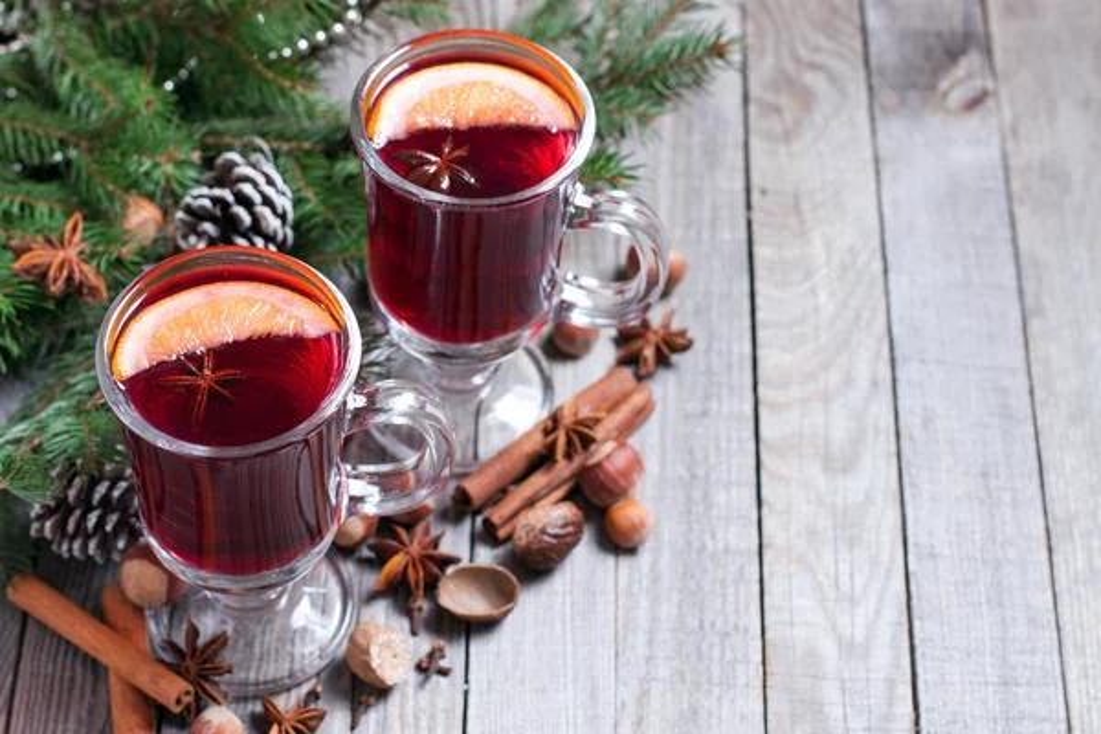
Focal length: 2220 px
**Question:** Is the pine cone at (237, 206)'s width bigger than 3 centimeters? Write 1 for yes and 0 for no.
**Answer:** 1

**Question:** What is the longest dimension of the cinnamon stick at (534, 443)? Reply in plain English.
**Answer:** around 7.8 centimeters

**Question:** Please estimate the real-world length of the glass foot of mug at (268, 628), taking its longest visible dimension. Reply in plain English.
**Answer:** Somewhere around 7.1 centimeters.

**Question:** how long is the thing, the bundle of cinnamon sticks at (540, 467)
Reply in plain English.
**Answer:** Probably 7.8 centimeters.

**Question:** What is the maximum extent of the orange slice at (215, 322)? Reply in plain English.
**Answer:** Roughly 6.3 centimeters at its longest.

